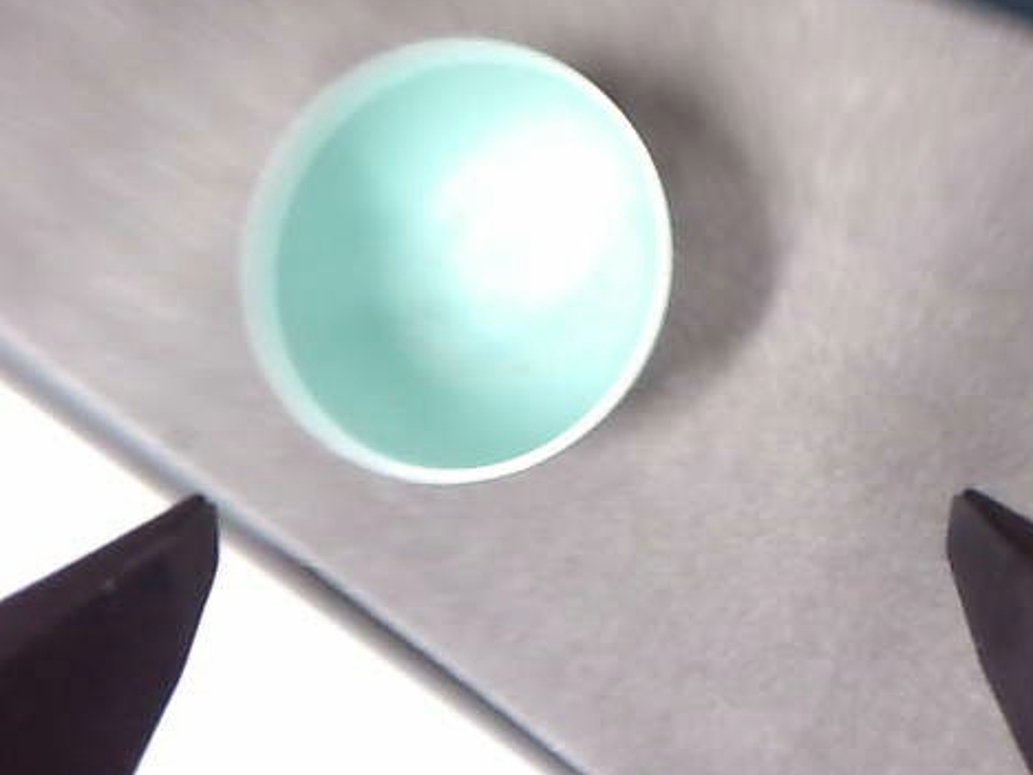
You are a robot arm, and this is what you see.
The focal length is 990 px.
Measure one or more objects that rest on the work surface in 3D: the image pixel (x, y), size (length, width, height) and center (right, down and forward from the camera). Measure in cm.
1. mint green bowl: [458, 257], [12.0, 11.5, 5.5], [-1.6, -3.5, 30.0] cm

